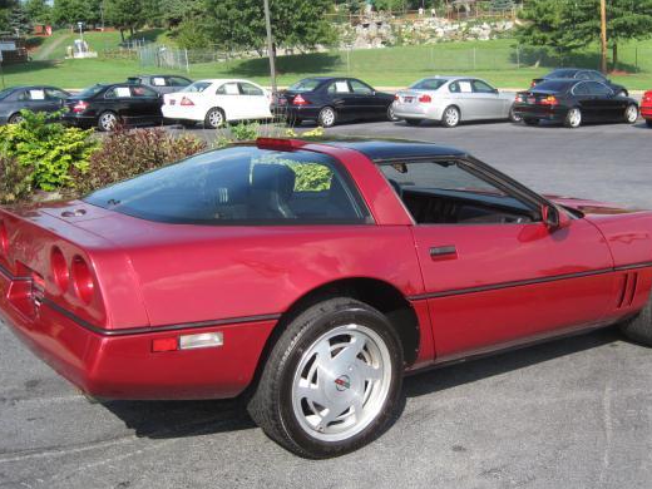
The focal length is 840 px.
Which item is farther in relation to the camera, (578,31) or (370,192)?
(578,31)

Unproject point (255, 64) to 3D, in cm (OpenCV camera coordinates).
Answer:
(-542, -1379, 6480)

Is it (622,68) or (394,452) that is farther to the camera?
(622,68)

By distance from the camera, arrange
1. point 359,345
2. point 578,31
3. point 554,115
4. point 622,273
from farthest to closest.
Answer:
point 578,31, point 554,115, point 622,273, point 359,345

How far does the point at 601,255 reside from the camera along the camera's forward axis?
484 cm

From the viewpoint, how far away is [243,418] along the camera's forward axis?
14.4 ft

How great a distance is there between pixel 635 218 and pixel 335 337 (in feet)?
7.73

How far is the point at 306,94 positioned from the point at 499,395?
2173 centimetres

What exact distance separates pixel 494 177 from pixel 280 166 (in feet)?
3.98

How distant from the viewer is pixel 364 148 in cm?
442

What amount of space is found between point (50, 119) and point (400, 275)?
772 centimetres

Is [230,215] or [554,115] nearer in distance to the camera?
[230,215]

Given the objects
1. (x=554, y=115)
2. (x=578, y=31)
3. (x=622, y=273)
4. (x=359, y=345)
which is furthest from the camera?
(x=578, y=31)

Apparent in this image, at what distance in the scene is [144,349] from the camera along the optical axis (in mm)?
3375

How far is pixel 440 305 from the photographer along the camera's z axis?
13.6 ft

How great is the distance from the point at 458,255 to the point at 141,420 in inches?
72.3

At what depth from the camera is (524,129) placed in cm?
2435

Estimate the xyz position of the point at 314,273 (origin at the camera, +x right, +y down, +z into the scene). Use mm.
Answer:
(-53, 132, 3754)

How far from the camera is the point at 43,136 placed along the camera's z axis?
9.94 meters

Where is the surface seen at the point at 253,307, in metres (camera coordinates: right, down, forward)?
(-0.31, 0.27, 3.59)

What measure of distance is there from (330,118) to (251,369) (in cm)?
2274

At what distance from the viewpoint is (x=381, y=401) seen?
4008 millimetres

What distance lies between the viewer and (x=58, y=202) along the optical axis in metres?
4.56
